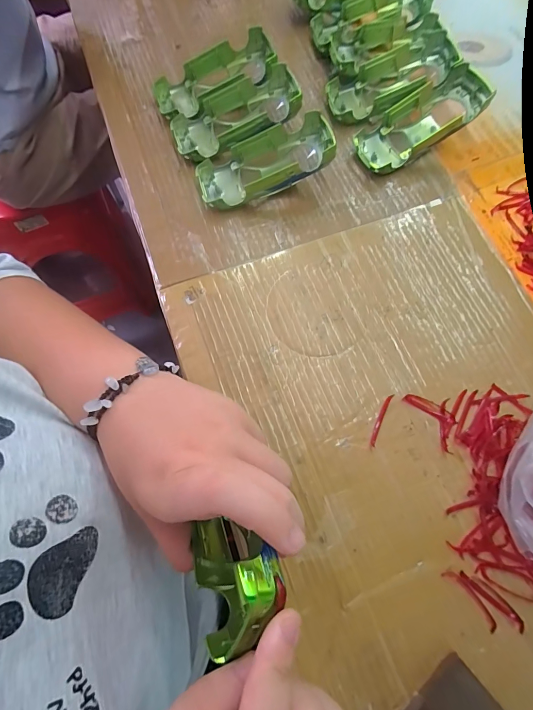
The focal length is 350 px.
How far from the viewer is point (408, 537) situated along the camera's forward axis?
25.9cm

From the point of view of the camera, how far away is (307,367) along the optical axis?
0.30m

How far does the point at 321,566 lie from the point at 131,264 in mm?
851

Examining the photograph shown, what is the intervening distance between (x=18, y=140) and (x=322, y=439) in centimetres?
70.5

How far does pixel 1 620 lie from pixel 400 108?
0.50 metres

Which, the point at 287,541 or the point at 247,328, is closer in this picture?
the point at 287,541

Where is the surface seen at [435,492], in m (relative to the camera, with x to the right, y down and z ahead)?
(0.129, 0.105, 0.269)

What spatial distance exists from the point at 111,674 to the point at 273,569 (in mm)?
128

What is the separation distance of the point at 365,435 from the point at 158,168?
0.34m

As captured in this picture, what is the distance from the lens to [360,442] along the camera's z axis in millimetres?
278

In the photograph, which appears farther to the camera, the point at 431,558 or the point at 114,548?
the point at 431,558

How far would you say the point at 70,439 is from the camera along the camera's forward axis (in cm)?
21.7

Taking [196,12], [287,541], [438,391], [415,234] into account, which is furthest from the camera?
[196,12]

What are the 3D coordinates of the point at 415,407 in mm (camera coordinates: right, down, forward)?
(121, 43, 286)

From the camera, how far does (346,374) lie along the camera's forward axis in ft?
0.97

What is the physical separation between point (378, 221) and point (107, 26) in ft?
1.35

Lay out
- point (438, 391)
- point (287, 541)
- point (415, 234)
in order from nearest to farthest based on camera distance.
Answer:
point (287, 541) → point (438, 391) → point (415, 234)

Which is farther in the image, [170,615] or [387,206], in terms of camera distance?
[387,206]

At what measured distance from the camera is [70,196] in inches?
28.51

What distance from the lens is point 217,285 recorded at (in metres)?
0.32

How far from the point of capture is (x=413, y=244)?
340 mm

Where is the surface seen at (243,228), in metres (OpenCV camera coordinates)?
(-0.022, -0.123, 0.341)

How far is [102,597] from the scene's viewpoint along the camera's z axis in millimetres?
206
